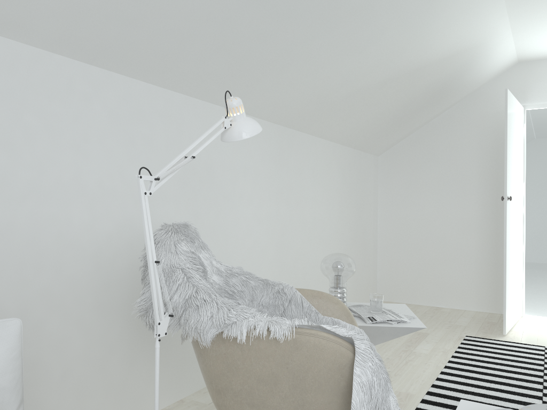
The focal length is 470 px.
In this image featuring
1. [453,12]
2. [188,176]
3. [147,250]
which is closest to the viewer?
[147,250]

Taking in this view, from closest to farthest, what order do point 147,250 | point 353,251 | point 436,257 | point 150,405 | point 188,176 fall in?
point 147,250, point 150,405, point 188,176, point 353,251, point 436,257

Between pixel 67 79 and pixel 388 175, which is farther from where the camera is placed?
pixel 388 175

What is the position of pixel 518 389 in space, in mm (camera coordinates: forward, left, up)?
(2708, -1403, -1055)

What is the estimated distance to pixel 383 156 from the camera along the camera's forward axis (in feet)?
17.5

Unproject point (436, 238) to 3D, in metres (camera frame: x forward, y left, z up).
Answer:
(5.03, -1.73, -0.35)

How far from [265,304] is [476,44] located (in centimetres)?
298

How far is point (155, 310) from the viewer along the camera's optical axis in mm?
1200

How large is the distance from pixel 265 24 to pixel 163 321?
5.35 ft

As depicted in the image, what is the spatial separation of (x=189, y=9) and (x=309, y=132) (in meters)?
1.93

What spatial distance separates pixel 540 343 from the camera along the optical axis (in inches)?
144

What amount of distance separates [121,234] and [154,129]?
0.55m

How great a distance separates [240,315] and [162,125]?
51.9 inches

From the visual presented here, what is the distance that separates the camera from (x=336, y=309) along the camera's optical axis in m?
1.98

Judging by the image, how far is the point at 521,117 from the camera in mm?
4455

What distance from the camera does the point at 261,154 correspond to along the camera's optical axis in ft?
10.5

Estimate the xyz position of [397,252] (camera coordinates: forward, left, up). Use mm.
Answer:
(5237, -1367, -529)

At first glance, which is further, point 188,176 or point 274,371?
point 188,176

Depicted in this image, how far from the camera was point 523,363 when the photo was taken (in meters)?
3.17

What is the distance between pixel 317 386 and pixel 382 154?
13.9 feet

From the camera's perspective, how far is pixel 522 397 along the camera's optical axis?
2591 mm

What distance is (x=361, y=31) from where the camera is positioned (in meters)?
2.78

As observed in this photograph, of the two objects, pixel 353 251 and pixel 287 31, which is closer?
pixel 287 31
